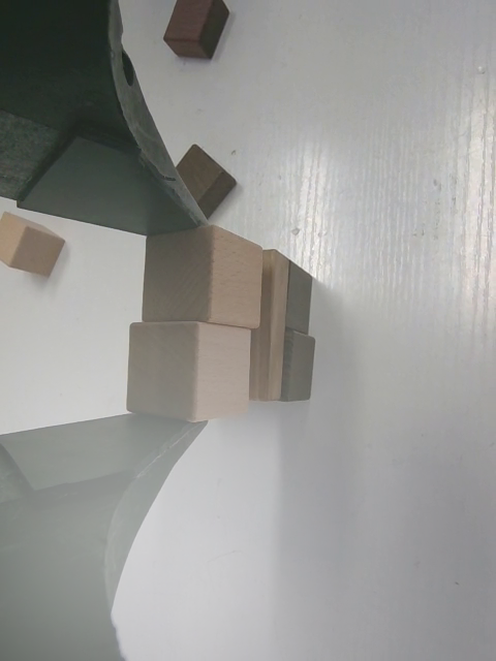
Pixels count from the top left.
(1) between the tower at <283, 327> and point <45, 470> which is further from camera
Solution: the tower at <283, 327>
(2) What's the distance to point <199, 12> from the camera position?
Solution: 22.8 cm
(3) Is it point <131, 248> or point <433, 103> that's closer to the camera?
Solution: point <433, 103>
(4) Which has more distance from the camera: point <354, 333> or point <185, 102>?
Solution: point <185, 102>
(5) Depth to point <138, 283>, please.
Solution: 24.7 cm
